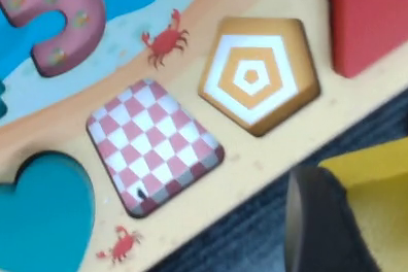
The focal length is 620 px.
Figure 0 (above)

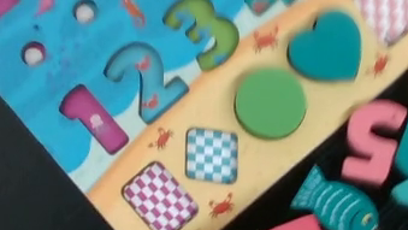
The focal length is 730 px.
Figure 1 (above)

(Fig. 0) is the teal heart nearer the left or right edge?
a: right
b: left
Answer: b
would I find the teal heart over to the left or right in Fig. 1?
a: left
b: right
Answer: b
